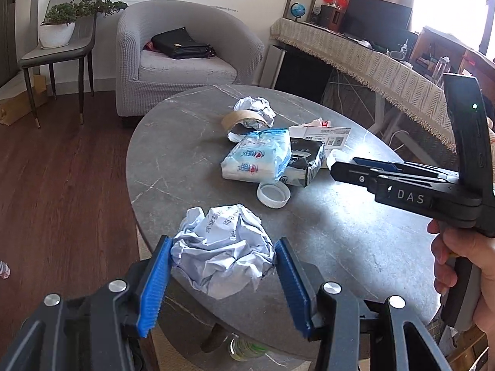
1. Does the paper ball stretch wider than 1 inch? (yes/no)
yes
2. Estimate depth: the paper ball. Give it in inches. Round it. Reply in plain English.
The camera is 4 inches from the paper ball.
